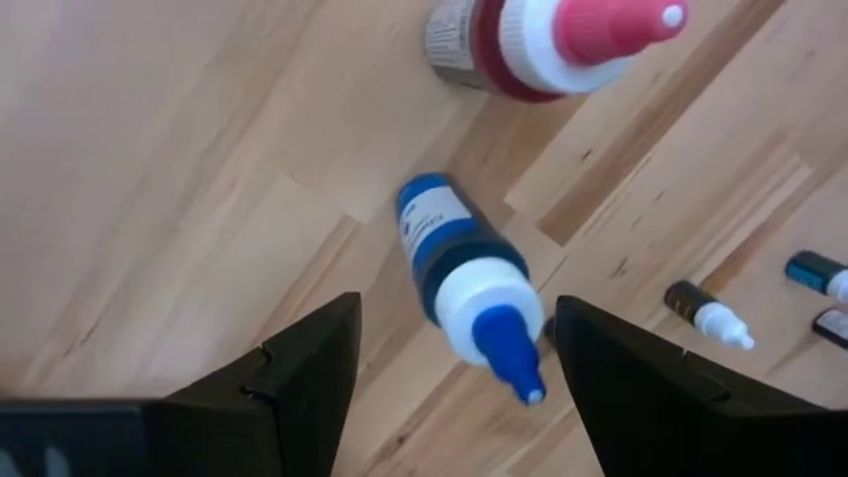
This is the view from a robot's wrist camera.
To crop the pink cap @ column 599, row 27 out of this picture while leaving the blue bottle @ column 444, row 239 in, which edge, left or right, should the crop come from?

Right.

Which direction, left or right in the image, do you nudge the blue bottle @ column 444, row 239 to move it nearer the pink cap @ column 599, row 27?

Right.

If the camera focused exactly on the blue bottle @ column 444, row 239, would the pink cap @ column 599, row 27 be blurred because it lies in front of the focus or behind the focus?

In front of the focus.

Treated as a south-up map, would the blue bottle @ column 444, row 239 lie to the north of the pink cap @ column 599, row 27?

Yes.

